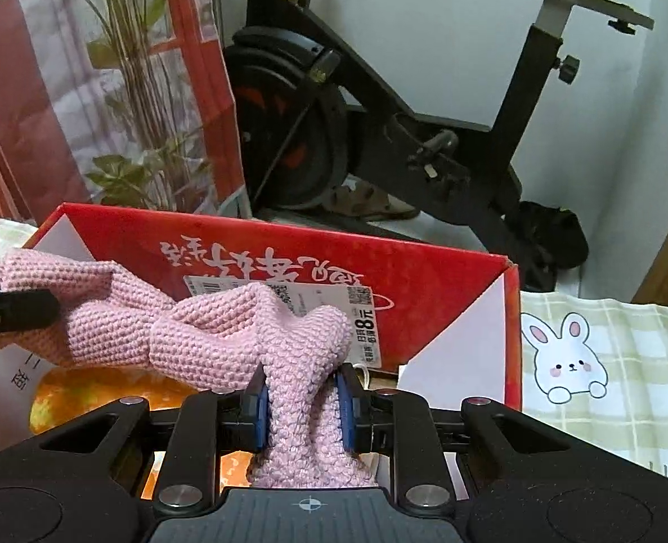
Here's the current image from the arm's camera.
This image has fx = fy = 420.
Q: Along the viewing direction, how far away is the point at (644, 124) in millimeters?
A: Around 693mm
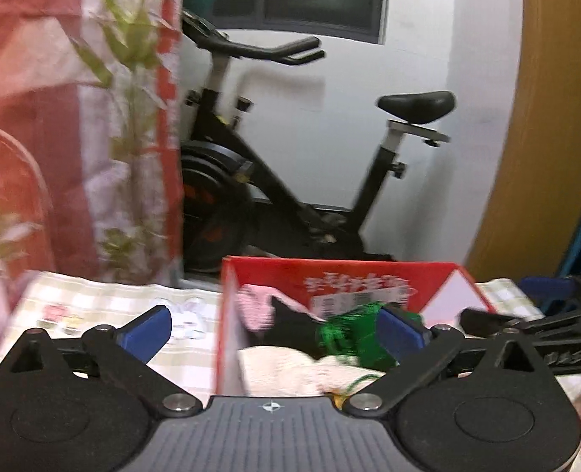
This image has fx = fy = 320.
Q: Along the viewing direction, how far away is the point at (405, 430) in millimeters?
A: Around 50mm
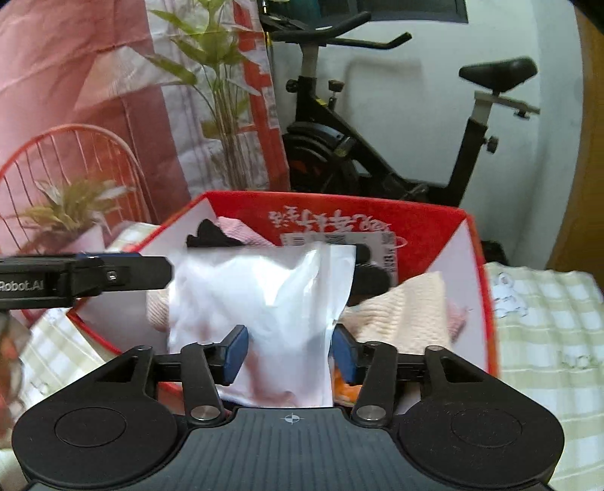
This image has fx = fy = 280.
Q: Along the viewing direction, how far away is the point at (436, 144) in millimeters?
A: Around 931mm
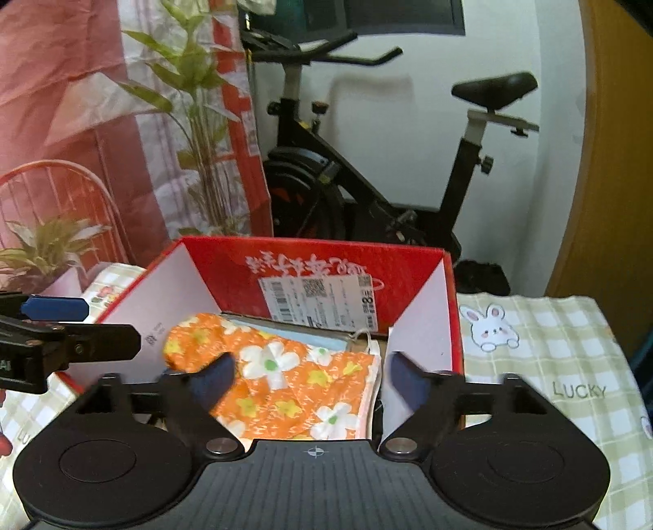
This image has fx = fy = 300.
Q: Along the viewing direction, how far away is the point at (258, 323) in millimeters?
A: Around 385mm
